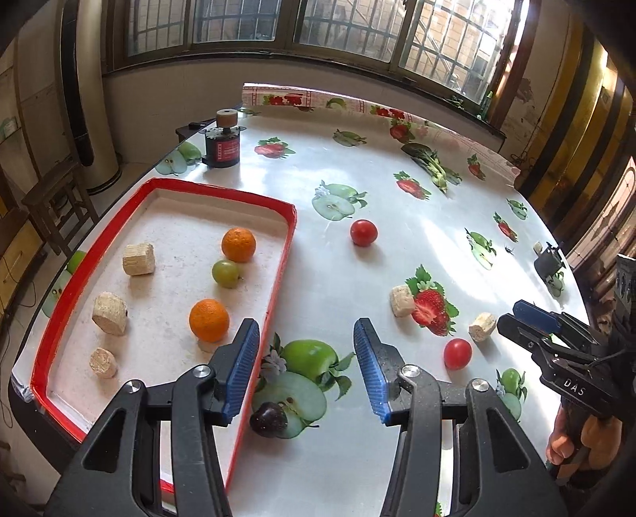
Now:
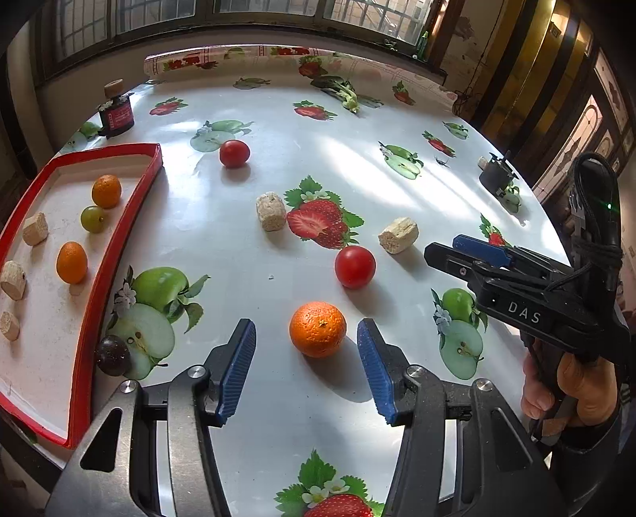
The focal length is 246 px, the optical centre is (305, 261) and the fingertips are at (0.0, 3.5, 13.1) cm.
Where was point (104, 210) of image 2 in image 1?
[237, 265]
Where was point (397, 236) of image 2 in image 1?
[484, 330]
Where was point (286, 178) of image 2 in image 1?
[406, 266]
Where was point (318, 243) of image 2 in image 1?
[430, 330]
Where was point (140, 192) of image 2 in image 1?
[285, 260]
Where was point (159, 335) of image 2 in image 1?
[311, 402]
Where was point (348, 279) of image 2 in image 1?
[452, 364]
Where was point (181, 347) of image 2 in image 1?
[332, 412]
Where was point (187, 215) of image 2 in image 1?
[329, 291]
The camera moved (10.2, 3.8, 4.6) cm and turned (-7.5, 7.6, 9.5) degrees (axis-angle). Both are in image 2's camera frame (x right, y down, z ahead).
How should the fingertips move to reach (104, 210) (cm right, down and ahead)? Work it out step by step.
In image 1: (237, 265)
Lens distortion: too large to triangulate
Depth by eye ≈ 18.8 cm
Right of the camera ≈ -21.0 cm
Down from the camera ≈ -5.3 cm
From the fingertips = (right, down, depth) - fingertips = (-21.0, -5.3, 18.8) - (0.0, 3.5, 13.1) = (-21.0, -8.8, 5.7) cm
Would the fingertips close on that exact spot? no
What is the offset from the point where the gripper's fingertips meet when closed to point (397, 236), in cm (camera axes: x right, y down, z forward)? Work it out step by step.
In image 1: (484, 330)
Lens distortion: too large to triangulate
Depth by eye ≈ 20.5 cm
Right of the camera ≈ 8.1 cm
Down from the camera ≈ -2.1 cm
From the fingertips = (right, down, depth) - fingertips = (8.1, -2.1, 20.5) - (0.0, 3.5, 13.1) = (8.1, -5.6, 7.4) cm
Would the fingertips close on that exact spot? no
